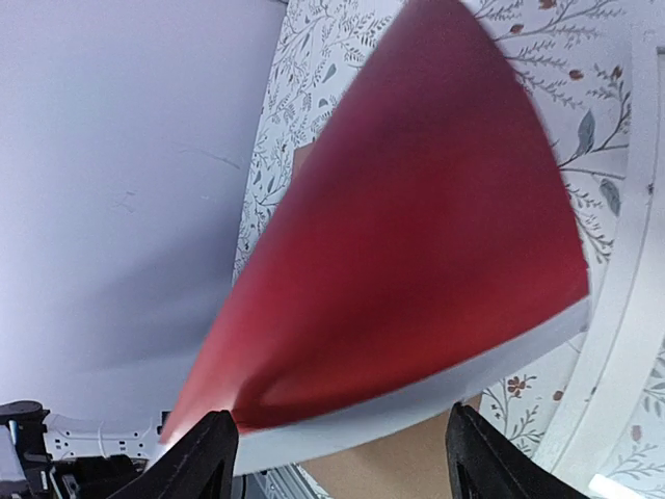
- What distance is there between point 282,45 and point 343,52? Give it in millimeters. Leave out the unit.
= 224
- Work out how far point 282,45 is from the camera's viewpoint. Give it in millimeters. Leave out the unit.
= 539
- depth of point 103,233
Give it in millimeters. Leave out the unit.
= 544
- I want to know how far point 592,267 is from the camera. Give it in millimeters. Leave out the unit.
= 157
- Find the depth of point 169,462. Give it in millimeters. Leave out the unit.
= 64
